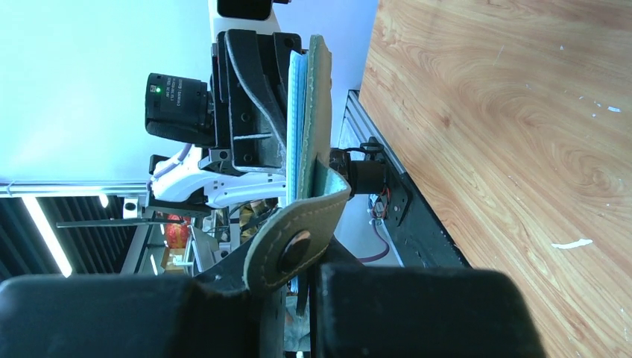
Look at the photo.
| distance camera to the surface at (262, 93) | 8.2 in |
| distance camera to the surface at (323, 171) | 4.3 in |
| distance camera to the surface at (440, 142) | 17.0 in |
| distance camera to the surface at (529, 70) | 11.6 in |
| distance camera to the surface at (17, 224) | 100.4 in |
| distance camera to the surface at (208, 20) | 25.7 in |
